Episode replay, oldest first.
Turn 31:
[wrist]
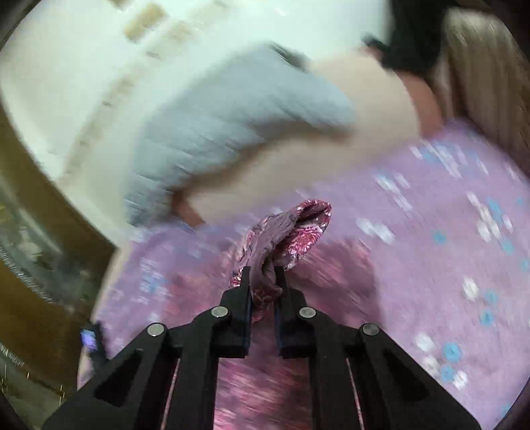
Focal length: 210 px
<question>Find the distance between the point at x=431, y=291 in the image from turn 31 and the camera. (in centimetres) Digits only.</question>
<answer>18.2</answer>
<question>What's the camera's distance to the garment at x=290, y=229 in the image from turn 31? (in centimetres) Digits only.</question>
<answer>13.6</answer>
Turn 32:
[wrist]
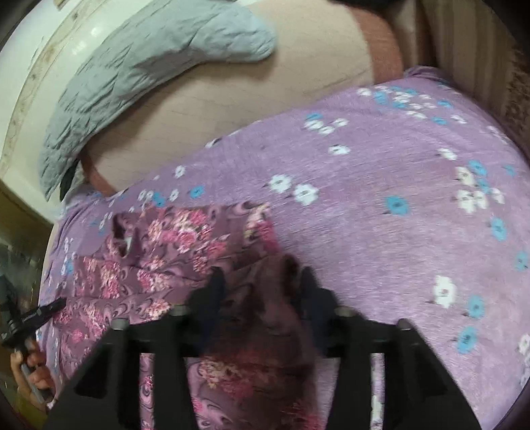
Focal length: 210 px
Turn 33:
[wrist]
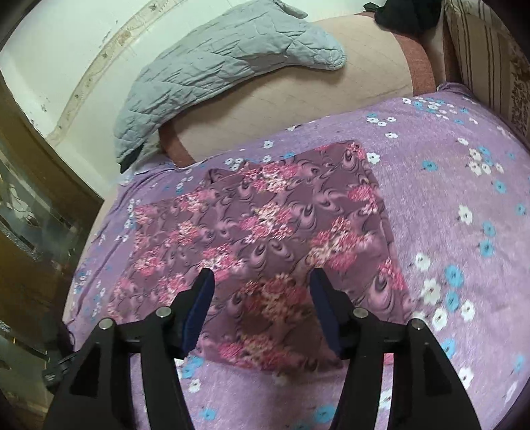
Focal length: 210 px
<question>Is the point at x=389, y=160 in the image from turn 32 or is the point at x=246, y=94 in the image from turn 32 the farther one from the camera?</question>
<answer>point at x=246, y=94 in the image from turn 32</answer>
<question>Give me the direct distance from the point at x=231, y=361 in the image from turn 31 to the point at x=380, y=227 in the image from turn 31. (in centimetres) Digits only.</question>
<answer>30.4</answer>
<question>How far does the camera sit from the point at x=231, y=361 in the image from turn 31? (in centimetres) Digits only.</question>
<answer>24.6</answer>
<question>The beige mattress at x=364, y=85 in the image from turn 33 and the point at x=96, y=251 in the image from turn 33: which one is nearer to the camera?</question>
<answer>beige mattress at x=364, y=85 in the image from turn 33</answer>
